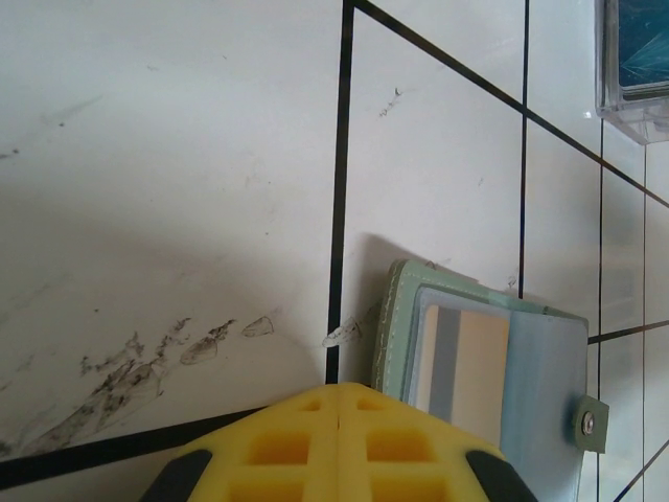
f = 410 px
Question: distance from camera to pixel (186,26)? (Unit: cm) Roughly is fine. Reply in plain English.
Answer: Maybe 8 cm.

Question: Can you tell how far pixel (589,100) is from the camera? (Unit: cm) Roughly is fine. Reply in plain English.
Answer: I'd estimate 22 cm.

Question: pixel (89,54) vs pixel (541,104), which is further away
Reply in plain English.
Answer: Pixel (541,104), by depth.

